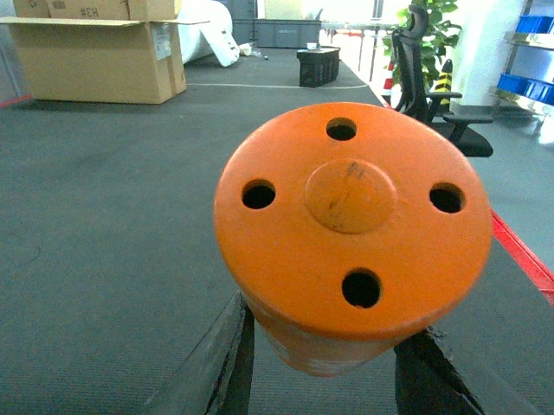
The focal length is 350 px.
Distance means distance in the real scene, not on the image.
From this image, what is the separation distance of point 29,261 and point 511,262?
63.5 cm

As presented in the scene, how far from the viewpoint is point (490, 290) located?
420mm

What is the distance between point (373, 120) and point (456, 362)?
5.2 cm

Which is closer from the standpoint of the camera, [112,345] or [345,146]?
[345,146]

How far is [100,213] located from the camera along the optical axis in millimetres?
551

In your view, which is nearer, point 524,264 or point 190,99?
point 524,264

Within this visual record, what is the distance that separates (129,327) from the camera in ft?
1.178

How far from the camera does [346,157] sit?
2.61 inches

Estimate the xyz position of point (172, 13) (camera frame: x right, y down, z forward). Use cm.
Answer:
(-36.4, -66.9, 113.9)

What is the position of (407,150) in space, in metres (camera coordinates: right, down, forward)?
(0.024, -0.012, 0.067)

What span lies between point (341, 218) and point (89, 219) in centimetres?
56.6

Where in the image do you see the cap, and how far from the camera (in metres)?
(351,229), 0.063 metres

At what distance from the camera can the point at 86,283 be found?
1.357ft

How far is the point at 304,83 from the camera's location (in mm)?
1432

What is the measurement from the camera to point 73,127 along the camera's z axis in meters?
0.937

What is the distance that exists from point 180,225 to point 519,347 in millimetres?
448

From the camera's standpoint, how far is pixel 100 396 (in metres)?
0.301

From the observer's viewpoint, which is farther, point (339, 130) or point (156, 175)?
point (156, 175)
